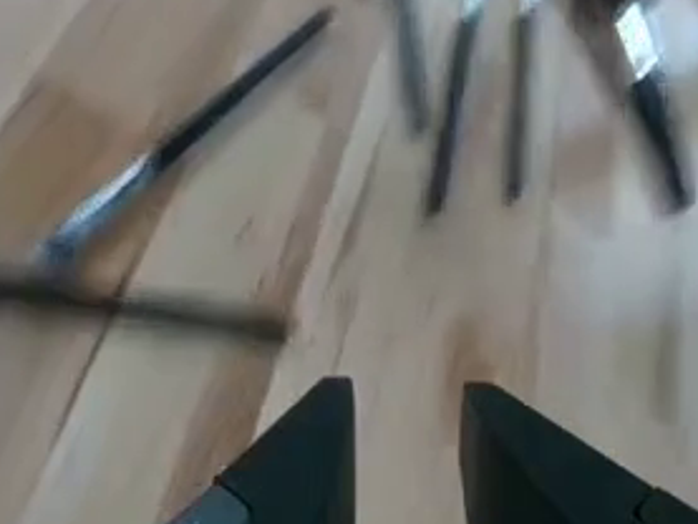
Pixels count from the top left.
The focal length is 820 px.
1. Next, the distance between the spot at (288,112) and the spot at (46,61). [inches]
2.9 in.
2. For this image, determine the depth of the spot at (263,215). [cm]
23.2 cm.
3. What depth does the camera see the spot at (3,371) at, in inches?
6.8 in.
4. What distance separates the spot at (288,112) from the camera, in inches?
10.0 in.
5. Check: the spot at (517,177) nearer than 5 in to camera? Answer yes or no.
No.
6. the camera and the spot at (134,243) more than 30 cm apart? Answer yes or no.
No.
